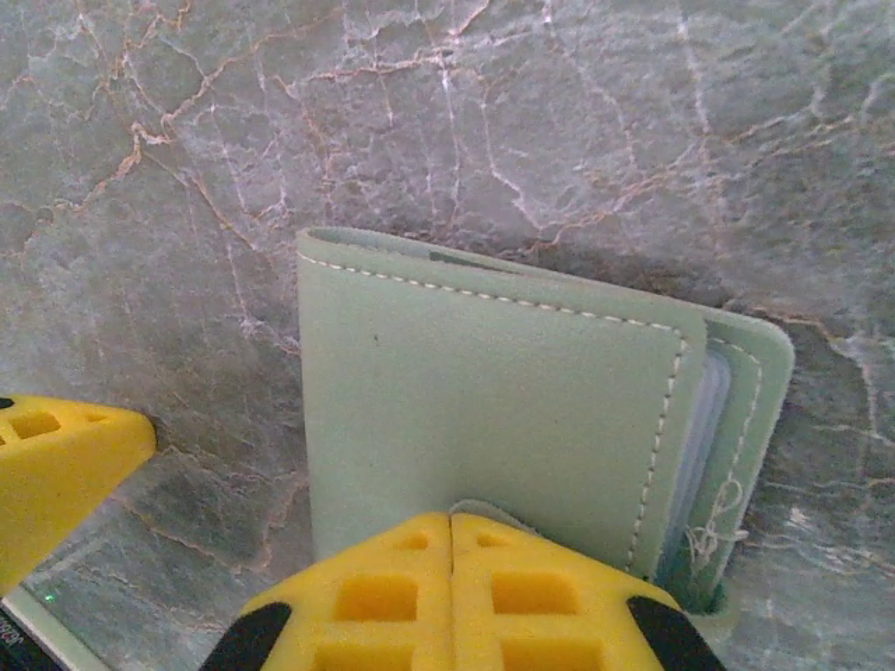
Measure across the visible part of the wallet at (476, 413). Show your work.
Actual span ~ 8.0 cm
Endpoints: (304, 388), (762, 456)
Apparent span = sqrt((762 - 304)**2 + (456 - 388)**2) = 463 px
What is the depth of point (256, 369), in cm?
13.5
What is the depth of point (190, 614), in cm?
19.4
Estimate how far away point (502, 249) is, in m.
0.09
